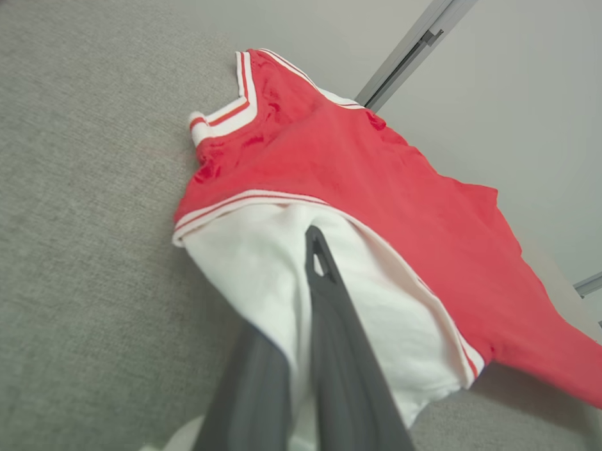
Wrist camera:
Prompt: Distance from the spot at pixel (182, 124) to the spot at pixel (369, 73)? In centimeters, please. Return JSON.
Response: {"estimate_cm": 57.9}

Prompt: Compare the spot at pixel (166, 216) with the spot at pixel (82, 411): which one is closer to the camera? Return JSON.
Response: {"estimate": "spot at pixel (82, 411)"}

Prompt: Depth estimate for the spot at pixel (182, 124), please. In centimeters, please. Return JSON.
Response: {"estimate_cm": 19.3}

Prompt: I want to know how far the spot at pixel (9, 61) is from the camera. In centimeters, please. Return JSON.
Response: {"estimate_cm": 15.2}

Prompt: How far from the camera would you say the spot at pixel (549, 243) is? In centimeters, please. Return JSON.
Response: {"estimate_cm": 99.8}

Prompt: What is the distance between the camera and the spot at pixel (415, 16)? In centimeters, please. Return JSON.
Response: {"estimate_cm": 57.7}

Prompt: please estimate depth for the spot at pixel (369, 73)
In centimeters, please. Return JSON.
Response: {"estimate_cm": 65.7}

